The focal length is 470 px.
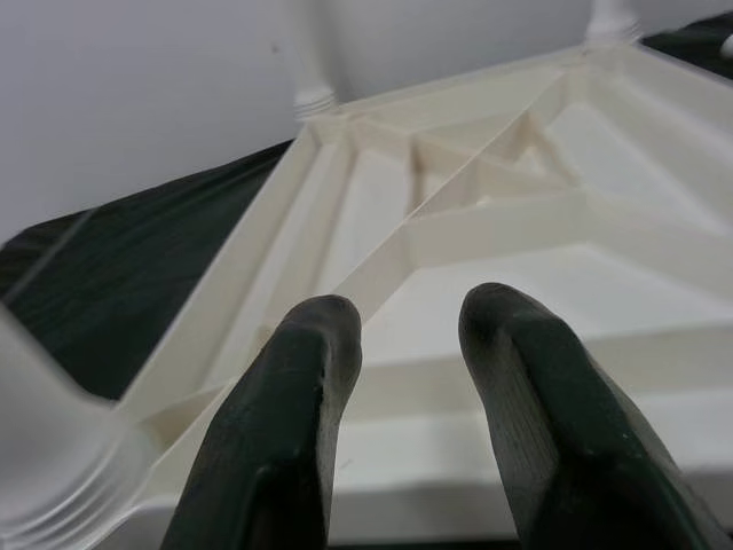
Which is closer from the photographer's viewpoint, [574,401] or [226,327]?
[574,401]

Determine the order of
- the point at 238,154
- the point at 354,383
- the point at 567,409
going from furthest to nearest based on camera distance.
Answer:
the point at 238,154 > the point at 354,383 > the point at 567,409

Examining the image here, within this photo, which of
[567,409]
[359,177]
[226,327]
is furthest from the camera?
[359,177]

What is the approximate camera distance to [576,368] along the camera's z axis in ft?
0.211

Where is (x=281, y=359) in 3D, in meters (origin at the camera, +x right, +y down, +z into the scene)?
(-0.013, 0.012, 0.068)

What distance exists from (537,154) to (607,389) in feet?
1.049

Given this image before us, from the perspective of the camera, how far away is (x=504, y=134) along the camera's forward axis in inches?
13.62

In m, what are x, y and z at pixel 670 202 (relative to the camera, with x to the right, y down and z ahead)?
(0.170, -0.040, 0.264)

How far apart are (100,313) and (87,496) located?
0.281m

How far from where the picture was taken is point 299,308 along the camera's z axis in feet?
0.287

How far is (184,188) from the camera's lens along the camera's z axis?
582 mm

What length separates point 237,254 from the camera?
0.303m

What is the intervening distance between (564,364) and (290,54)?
0.566m

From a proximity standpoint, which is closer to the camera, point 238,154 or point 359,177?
point 359,177

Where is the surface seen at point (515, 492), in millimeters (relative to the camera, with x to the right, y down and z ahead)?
(22, 34, 72)

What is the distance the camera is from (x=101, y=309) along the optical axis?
0.408 metres

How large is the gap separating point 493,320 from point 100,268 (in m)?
0.507

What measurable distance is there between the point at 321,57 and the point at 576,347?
1.837 feet

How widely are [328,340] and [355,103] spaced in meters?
0.515

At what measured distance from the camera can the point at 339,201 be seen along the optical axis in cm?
39.0

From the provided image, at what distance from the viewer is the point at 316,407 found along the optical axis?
61 mm

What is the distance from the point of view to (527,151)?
35.9cm

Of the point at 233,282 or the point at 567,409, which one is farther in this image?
the point at 233,282
